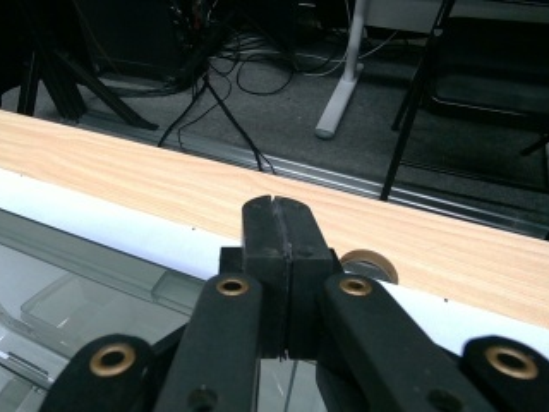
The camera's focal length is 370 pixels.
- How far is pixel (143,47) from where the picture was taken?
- 5 feet.
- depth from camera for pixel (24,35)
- 4 feet.
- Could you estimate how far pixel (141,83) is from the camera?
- 5 feet.
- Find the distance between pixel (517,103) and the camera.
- 3 feet.
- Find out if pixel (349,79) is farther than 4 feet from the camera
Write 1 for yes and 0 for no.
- 1
